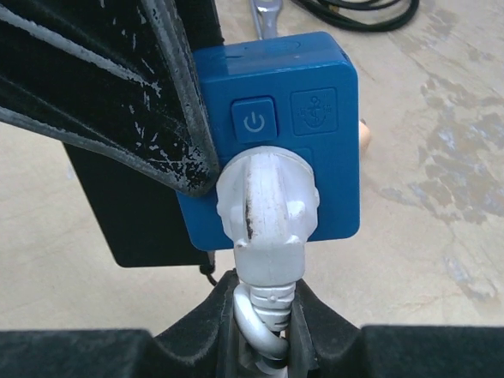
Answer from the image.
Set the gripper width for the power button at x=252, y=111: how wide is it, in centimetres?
approx. 1.2 centimetres

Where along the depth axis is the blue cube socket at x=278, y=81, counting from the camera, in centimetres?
approx. 10.1 centimetres

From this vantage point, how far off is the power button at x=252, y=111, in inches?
approx. 4.1 inches

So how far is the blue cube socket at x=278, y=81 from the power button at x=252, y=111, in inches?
approx. 0.4 inches

